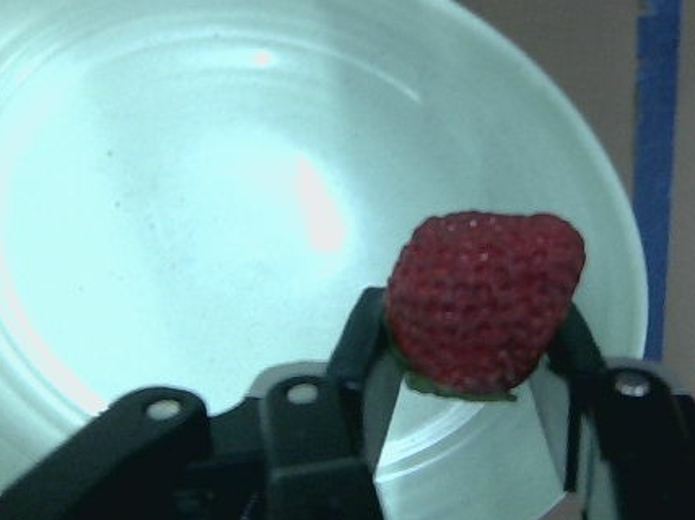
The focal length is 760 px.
Report fingertip-to-plate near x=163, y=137 range. In centimetres, please. Round it.
=> 9 cm
